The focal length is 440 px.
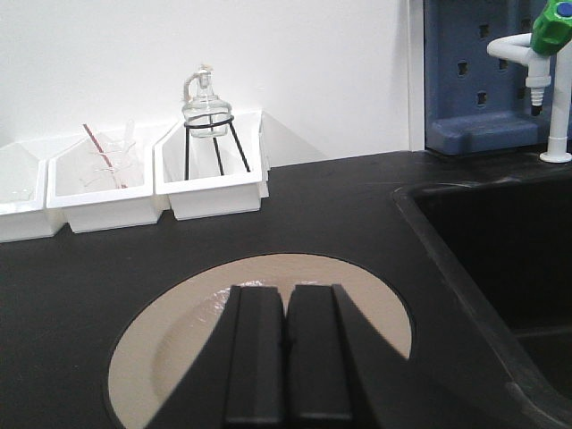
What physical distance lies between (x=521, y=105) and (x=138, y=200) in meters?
0.663

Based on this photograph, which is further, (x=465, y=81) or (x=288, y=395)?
(x=465, y=81)

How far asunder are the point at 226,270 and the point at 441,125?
0.527 meters

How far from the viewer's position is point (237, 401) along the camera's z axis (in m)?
0.072

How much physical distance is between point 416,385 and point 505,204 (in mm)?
655

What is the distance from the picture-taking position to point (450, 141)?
2.390 feet

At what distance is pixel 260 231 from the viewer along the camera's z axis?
0.599 meters

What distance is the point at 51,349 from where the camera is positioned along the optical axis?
42.3 centimetres

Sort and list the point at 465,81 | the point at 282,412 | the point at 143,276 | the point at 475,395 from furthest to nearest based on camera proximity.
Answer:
1. the point at 465,81
2. the point at 143,276
3. the point at 475,395
4. the point at 282,412

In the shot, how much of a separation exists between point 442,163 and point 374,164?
0.114 m

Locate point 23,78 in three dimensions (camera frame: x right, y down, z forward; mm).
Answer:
(-464, -219, 794)

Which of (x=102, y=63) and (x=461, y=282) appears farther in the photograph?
(x=102, y=63)

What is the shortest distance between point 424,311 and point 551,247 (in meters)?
0.394

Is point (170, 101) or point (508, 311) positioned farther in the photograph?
point (170, 101)

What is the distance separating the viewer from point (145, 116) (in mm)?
823

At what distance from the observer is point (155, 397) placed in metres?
0.298

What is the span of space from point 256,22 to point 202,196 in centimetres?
32.9

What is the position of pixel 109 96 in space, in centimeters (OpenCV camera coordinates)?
(-31.8, -19.1, 80.8)

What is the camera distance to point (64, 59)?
783 mm

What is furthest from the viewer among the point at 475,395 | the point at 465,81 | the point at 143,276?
the point at 465,81

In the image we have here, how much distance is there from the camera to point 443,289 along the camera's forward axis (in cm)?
43.0

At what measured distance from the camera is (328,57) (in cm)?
78.6

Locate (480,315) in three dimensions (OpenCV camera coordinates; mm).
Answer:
(169, 100, 388)
